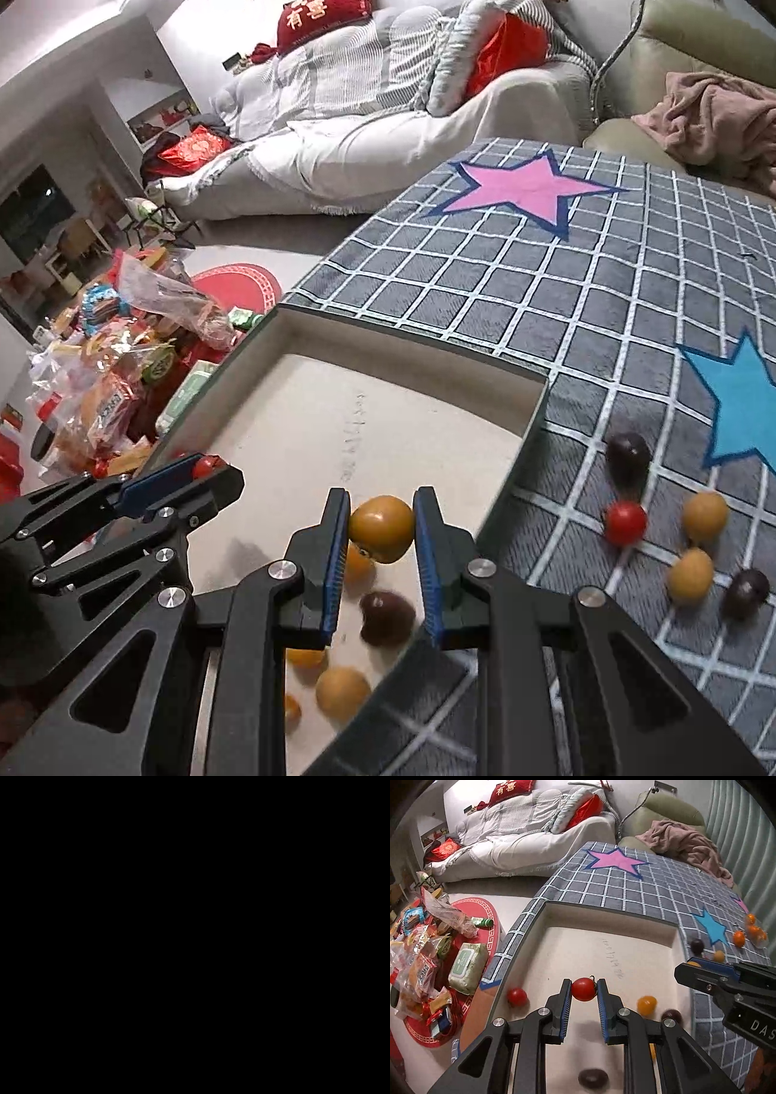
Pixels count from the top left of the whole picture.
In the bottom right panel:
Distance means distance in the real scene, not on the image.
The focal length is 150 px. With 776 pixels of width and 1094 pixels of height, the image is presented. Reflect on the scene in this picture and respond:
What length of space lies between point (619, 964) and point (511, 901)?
1.21 meters

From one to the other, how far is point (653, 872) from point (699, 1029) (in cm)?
40.6

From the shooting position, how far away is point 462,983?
0.961ft

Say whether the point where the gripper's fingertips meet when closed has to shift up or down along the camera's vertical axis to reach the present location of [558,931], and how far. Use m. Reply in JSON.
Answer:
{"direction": "up", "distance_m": 0.056}

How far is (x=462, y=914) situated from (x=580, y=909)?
0.52 meters

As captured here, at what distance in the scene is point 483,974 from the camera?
0.37 metres

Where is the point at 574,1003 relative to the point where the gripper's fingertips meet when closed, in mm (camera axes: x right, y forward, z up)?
(-11, 29, -31)

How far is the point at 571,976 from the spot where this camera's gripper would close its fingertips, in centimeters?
5.1

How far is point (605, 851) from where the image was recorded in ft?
1.45

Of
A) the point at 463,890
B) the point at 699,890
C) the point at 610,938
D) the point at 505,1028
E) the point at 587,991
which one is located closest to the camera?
the point at 505,1028

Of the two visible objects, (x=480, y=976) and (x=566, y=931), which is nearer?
(x=566, y=931)

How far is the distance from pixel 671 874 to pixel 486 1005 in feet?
1.81

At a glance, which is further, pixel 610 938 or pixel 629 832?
pixel 629 832

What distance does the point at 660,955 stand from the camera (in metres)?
0.20

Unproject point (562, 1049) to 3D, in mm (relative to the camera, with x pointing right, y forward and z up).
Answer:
(-23, 128, -110)

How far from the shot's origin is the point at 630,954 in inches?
7.87

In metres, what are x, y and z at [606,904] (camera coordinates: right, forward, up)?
(0.040, 0.265, 0.075)

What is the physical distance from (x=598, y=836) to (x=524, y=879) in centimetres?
86.2

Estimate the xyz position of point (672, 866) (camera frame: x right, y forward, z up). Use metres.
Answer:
(0.318, 0.416, 0.285)

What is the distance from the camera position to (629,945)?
0.21 meters

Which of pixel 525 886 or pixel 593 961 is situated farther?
pixel 525 886

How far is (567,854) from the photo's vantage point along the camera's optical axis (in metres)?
0.83

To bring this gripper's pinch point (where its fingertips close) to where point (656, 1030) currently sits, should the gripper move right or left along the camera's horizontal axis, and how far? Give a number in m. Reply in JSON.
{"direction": "right", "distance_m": 0.040}

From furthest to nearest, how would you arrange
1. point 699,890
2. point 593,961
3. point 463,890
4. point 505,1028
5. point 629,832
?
point 463,890 > point 629,832 > point 699,890 > point 593,961 > point 505,1028

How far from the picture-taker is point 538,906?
0.24 metres

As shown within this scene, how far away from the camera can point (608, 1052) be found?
0.13 metres

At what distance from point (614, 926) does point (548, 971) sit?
11.6 centimetres
